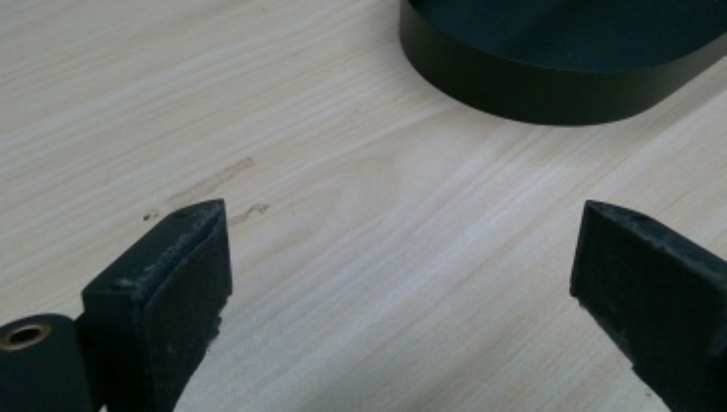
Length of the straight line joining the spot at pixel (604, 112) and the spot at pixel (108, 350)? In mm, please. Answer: 204mm
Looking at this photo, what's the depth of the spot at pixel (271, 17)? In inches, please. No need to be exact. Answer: 10in
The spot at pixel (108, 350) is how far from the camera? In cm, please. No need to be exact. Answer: 6cm
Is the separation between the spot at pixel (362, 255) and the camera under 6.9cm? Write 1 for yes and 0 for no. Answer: 0
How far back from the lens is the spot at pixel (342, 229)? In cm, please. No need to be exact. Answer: 17cm
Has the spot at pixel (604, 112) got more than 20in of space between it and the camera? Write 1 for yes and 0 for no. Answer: 0
